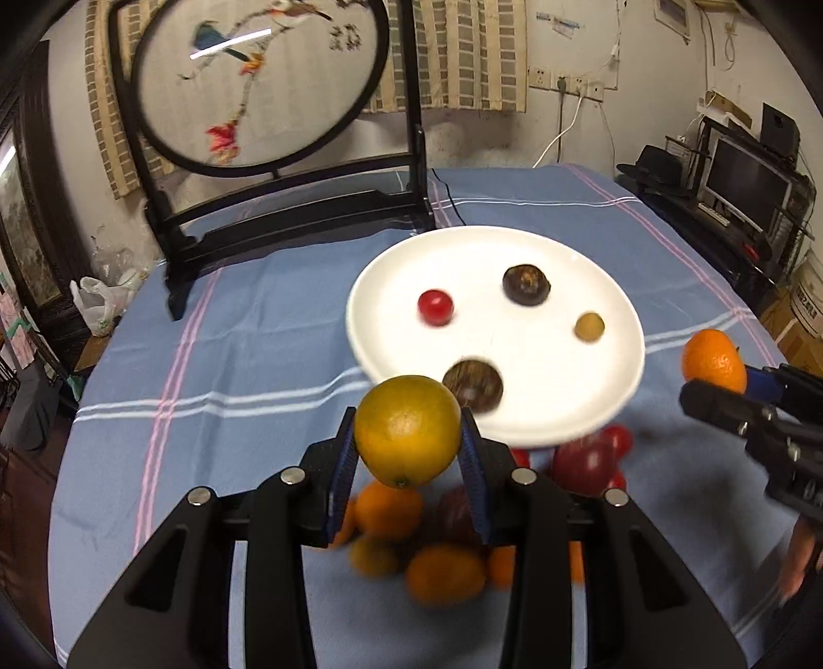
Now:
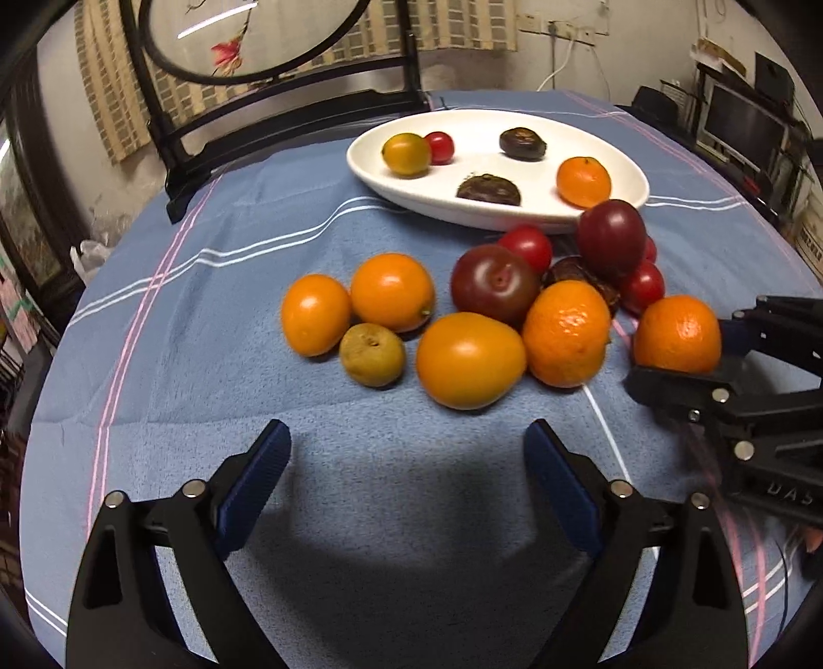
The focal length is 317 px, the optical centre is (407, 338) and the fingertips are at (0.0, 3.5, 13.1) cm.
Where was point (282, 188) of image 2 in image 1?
[283, 314]
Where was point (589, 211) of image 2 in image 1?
[571, 445]
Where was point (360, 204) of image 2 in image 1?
[359, 378]
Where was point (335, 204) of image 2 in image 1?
[336, 363]
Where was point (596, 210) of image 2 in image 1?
[578, 449]
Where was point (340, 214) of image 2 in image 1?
[341, 389]
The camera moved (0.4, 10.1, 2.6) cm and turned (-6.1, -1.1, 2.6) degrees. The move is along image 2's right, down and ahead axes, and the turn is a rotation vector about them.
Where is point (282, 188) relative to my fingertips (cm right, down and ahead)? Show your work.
Same point in image 1: (283, 314)
Lens distortion: too large to triangulate
Depth ≈ 27.7 cm
Right of the camera ≈ -12.7 cm
Down from the camera ≈ -15.2 cm
Offset = (right, down, depth) - fingertips = (-12.7, -15.2, 27.7) - (0.0, 3.5, 13.1) = (-12.7, -18.7, 14.6) cm
Between the fingers? no
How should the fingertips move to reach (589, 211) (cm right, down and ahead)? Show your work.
Same point in image 1: (571, 445)
Lens distortion: too large to triangulate
Depth ≈ 12.4 cm
Right of the camera ≈ 8.7 cm
Down from the camera ≈ -6.1 cm
Offset = (right, down, depth) - fingertips = (8.7, -6.1, 12.4) - (0.0, 3.5, 13.1) = (8.7, -9.6, -0.7) cm
Between the fingers? no
